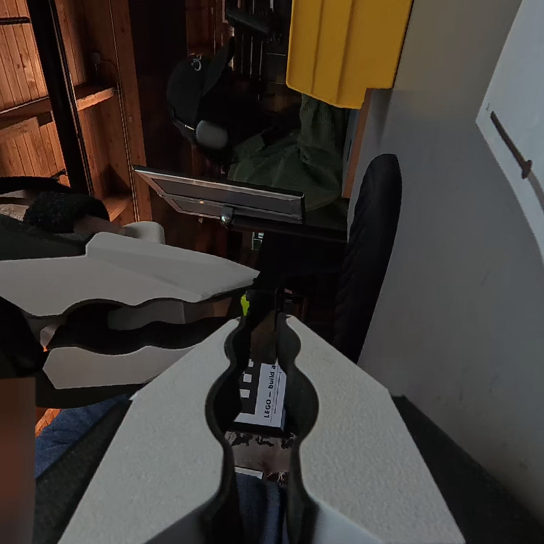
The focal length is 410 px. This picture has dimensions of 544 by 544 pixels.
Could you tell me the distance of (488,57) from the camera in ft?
0.595

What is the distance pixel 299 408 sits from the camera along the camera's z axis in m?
0.096

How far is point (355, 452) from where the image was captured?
7.5 centimetres

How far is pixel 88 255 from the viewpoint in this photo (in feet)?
0.484

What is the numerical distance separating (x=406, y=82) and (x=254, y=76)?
3.336 meters

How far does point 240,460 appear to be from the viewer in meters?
0.490

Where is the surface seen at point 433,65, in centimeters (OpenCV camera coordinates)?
(9.6, -11.8, 27.9)

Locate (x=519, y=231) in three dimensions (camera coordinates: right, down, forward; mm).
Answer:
(70, -9, 122)

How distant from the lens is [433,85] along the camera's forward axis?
0.269 meters

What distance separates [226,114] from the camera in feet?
3.374

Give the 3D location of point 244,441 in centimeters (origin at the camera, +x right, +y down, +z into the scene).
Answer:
(-4.4, 26.3, 57.8)

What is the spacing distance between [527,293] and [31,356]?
0.188 metres

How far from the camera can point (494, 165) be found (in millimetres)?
152

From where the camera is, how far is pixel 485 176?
157 millimetres
